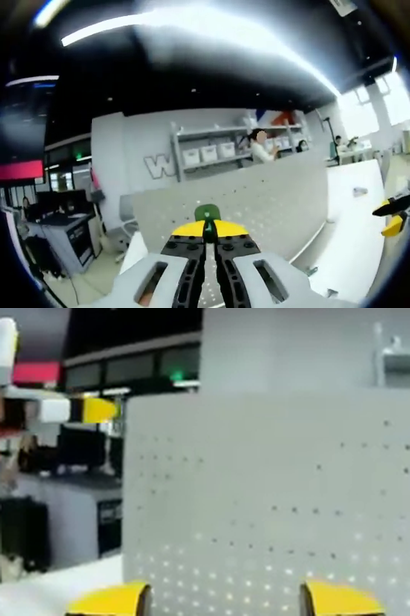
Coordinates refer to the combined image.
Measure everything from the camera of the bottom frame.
Do you think the point at [280, 380] or the pegboard at pixel [372, 515] is closer to the camera? -> The pegboard at pixel [372, 515].
Distance of the point at [367, 363] from the lens? Report lengths in metres. -> 2.52 metres.
Which object, the point at [54, 480] or the point at [380, 483], has more distance to the camera? -> The point at [54, 480].
